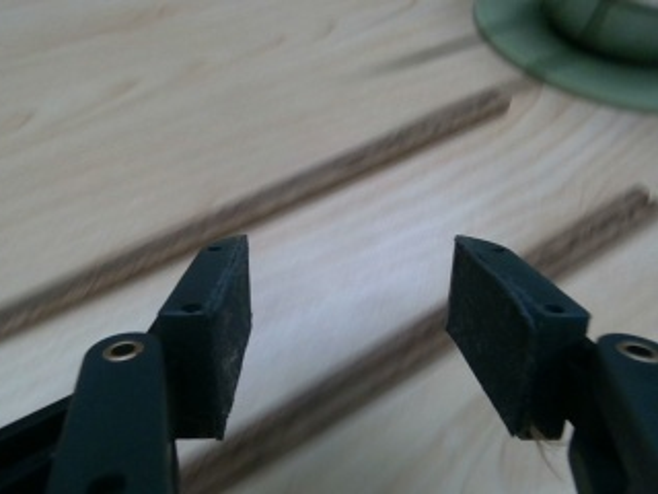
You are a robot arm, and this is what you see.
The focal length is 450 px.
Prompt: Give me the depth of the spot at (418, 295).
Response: 0.21 m

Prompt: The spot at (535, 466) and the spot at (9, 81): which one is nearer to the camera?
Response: The spot at (535, 466)

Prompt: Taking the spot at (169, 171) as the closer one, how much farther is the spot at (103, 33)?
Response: 0.07 m

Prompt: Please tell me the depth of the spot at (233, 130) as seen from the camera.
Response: 0.27 m

